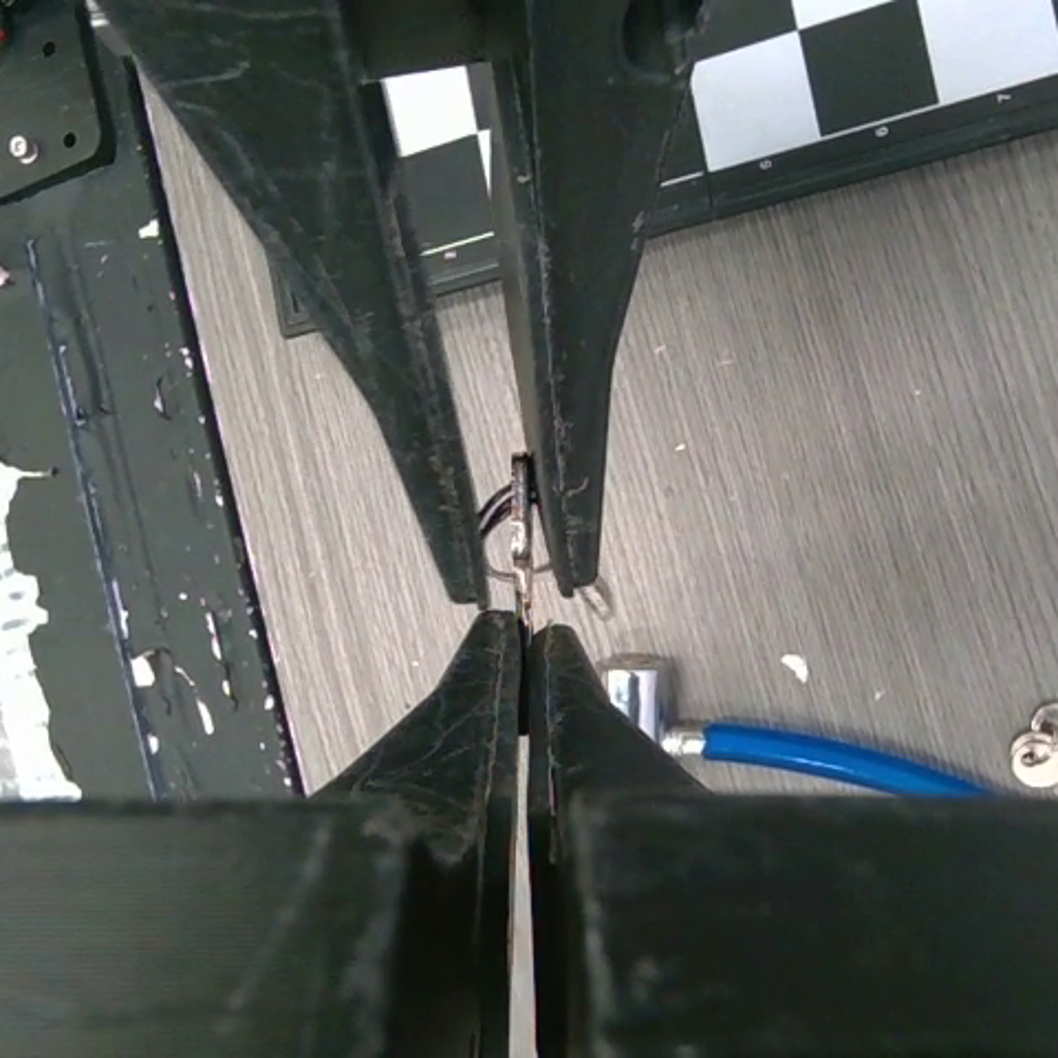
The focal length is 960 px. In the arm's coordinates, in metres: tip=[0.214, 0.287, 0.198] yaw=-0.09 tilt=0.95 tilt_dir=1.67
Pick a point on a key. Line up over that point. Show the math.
Key: pixel (1045, 770)
Spot straight below the gripper: (674, 602)
Gap right in the picture ≈ 0.116 m
Gap up in the picture ≈ -0.052 m
Picture right, in the arm's axes = (cos(yaw), sin(yaw)) = (cos(-0.09), sin(-0.09)) = (0.996, -0.090)
Picture up, in the arm's axes = (-sin(yaw), cos(yaw)) = (0.090, 0.996)
Move = gap right × picture right + gap up × picture up = 0.116 × (0.996, -0.090) + (-0.052) × (0.090, 0.996) = (0.111, -0.062) m
Target = tip + move = (0.214, 0.287) + (0.111, -0.062) = (0.325, 0.225) m
Length of the move = √(0.111² + (-0.062)²) = 0.127 m
Lined up already (within 0.02 m)? 0.127 ≥ 0.02, so no
